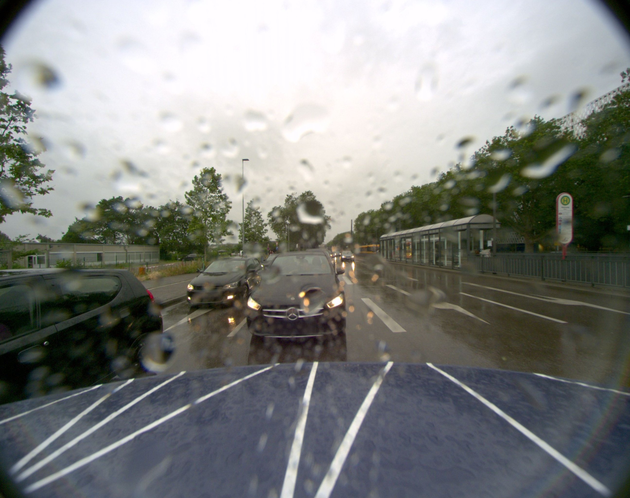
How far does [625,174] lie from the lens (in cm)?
1826

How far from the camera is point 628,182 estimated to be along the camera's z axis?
18719mm

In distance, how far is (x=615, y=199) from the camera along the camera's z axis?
26760mm

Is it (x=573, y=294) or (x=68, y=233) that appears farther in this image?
(x=68, y=233)

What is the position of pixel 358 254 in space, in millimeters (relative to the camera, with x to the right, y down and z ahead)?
(8186, 689, 42599)

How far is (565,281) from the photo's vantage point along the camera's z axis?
292 inches

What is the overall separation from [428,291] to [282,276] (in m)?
5.60

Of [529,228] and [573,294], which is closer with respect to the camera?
[573,294]

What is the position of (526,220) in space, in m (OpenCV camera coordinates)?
(32.93, -4.83, 34.65)

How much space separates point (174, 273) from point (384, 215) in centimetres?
6211

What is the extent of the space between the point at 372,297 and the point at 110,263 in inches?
1750

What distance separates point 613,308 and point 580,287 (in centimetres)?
163

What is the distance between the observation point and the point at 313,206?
61.9 meters

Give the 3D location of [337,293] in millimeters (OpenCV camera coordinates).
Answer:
(403, 786, 4145)

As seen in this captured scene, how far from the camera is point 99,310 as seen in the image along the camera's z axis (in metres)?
2.68

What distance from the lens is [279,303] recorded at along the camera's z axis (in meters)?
3.57

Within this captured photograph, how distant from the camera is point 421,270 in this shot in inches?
618

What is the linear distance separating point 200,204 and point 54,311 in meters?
16.6

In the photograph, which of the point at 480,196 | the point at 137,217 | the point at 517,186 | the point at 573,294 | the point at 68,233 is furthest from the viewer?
the point at 68,233

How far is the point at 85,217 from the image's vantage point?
58051 millimetres

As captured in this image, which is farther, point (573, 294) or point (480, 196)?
point (480, 196)

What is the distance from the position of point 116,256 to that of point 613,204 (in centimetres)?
7476

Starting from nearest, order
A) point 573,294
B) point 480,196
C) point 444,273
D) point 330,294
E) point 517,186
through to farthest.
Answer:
point 330,294
point 573,294
point 444,273
point 517,186
point 480,196
